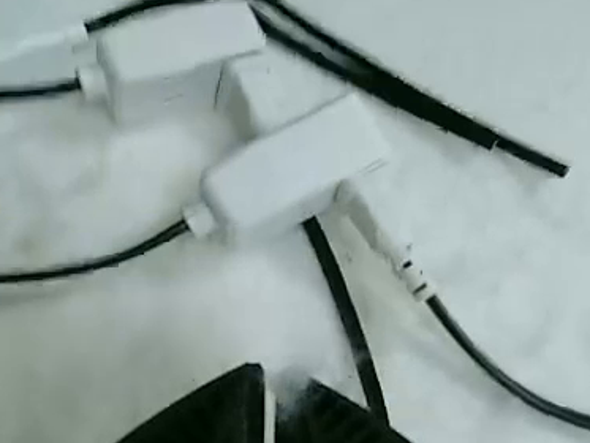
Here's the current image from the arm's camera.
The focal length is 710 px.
<question>Checking: how far is the spot at pixel x=81, y=90 from my camera right now?
1. 492 mm 2. 1034 mm 3. 234 mm 4. 2175 mm</question>
<answer>3.</answer>
<question>Checking: how far is the spot at pixel x=230, y=211 from my camera right now?
1. 257 mm 2. 131 mm 3. 183 mm 4. 359 mm</question>
<answer>3.</answer>
<question>Checking: how far is the spot at pixel x=573, y=192 from my camera right now?
1. 228 mm 2. 154 mm</question>
<answer>1.</answer>
<question>Checking: how far is the spot at pixel x=174, y=268 from my camera right now?
1. 200 mm 2. 346 mm 3. 598 mm</question>
<answer>1.</answer>
<question>Checking: how far is the spot at pixel x=381, y=19 from my camera right now?
1. 498 mm 2. 265 mm</question>
<answer>2.</answer>
<question>Checking: how far is the spot at pixel x=334, y=27 from my camera right now?
1. 675 mm 2. 419 mm 3. 162 mm 4. 261 mm</question>
<answer>4.</answer>
<question>What distance is there between the spot at pixel x=381, y=19 and the spot at pixel x=230, y=211?
1. 118 mm 2. 57 mm 3. 28 mm</question>
<answer>1.</answer>
<question>How much distance separates the camera from the spot at pixel x=476, y=239?
1. 215 mm 2. 105 mm</question>
<answer>1.</answer>
